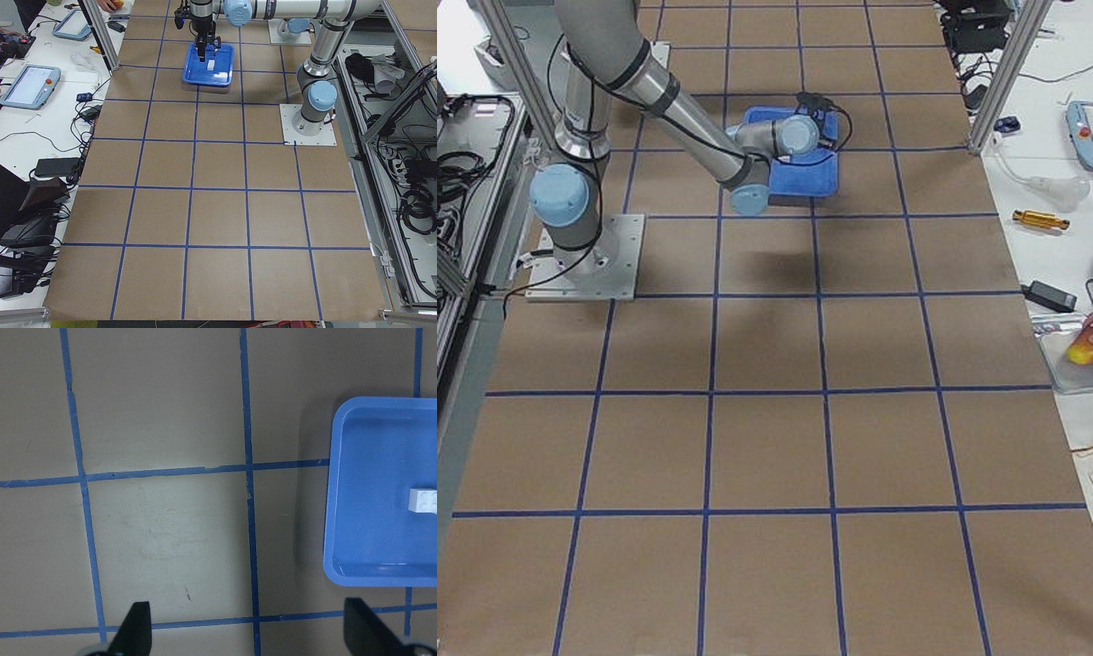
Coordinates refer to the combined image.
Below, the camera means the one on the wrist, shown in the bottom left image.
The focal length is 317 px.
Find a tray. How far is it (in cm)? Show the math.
Location: (368, 500)
Edges: (379, 397), (379, 586)
Size in pixels = 586 - 397 = 189 px
Actual size ≈ 26.4 cm
Depth = focal length * actual size / size in pixels = 317 * 26.4 / 189 = 44.3 cm
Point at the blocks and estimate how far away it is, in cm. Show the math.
Location: (423, 501)
Edges: (422, 488), (422, 513)
Size in pixels = 513 - 488 = 25 px
Actual size ≈ 3.5 cm
Depth = focal length * actual size / size in pixels = 317 * 3.5 / 25 = 44.4 cm
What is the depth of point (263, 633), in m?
0.499
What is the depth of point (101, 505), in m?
0.462
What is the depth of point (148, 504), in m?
0.463
